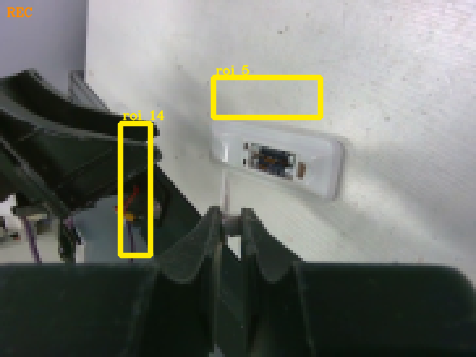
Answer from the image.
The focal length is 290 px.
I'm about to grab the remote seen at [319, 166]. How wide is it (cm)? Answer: 4.7 centimeters or so.
